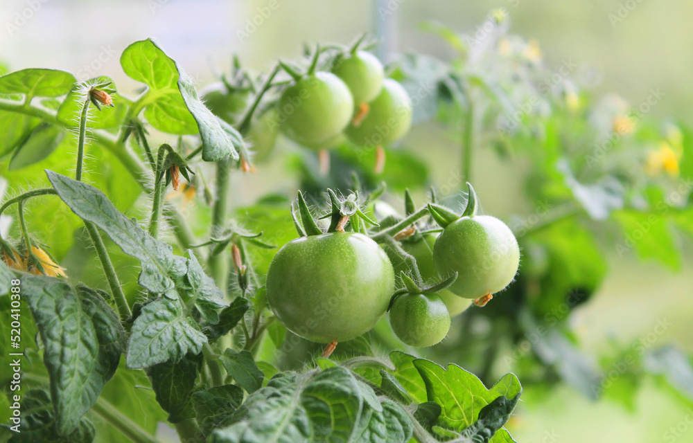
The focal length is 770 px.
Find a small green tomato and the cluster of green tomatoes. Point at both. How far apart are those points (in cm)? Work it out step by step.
Small green tomato: pixel (419, 319), depth ~ 24.5 cm
Cluster of green tomatoes: pixel (370, 268), depth ~ 24.6 cm
Gap in the image plane ~ 2.2 cm
Depth gap = 24.6 - 24.5 = 0.1 cm
Total distance = sqrt(gap in the image plane**2 + depth gap**2) = sqrt(2.2**2 + 0.1**2) = 2.2 cm
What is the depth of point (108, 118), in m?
0.308
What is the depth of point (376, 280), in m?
0.248
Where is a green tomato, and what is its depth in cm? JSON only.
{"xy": [330, 285], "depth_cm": 24.3}
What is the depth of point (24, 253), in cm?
26.1
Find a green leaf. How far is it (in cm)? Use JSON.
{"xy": [74, 345], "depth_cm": 22.0}
